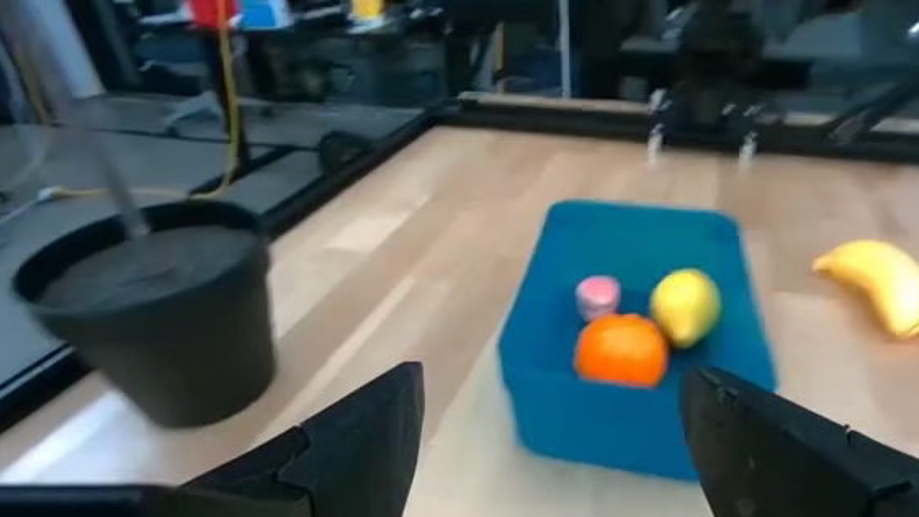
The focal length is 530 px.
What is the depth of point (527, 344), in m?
0.30
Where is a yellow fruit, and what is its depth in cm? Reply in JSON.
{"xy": [684, 300], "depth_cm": 32.9}
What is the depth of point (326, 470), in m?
0.06
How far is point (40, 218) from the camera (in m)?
2.58
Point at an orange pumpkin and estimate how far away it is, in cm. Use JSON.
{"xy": [623, 350], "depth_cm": 29.1}
